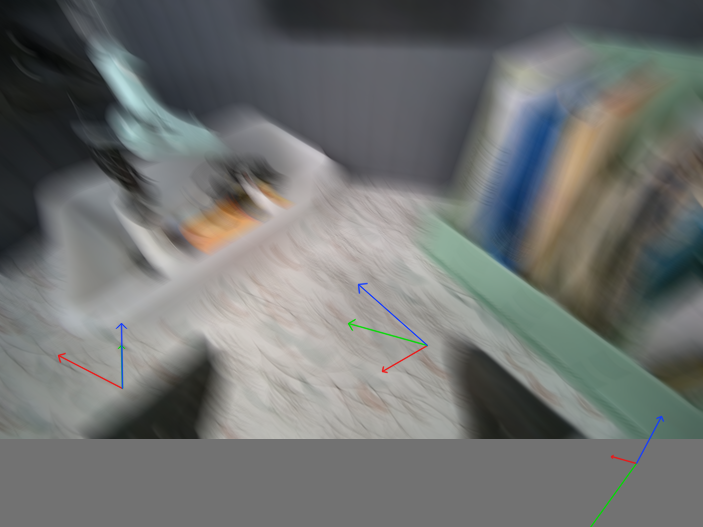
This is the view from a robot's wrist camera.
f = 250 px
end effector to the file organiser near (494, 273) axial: 204 millimetres.
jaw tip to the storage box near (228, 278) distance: 355 millimetres.
